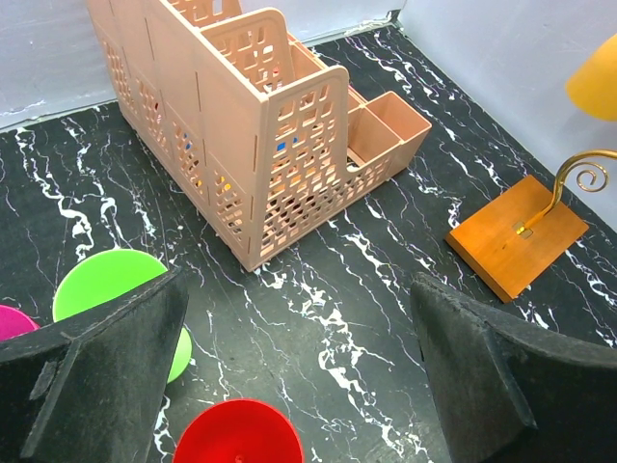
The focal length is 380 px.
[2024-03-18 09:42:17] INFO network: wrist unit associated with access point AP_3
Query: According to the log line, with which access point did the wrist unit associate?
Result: The wrist unit associated with access point AP_3.
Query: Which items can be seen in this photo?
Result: The photo shows a peach-coloured plastic organiser, a small lamp with a wooden base, red, green and pink round objects, and two dark gripper fingers on a marbled surface.
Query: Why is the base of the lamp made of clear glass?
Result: The base is not clear glass; it appears to be orange-brown wood.
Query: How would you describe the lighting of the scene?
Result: Bright and fairly even
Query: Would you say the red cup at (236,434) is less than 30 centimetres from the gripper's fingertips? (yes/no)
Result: Yes
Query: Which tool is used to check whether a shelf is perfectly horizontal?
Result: A spirit level
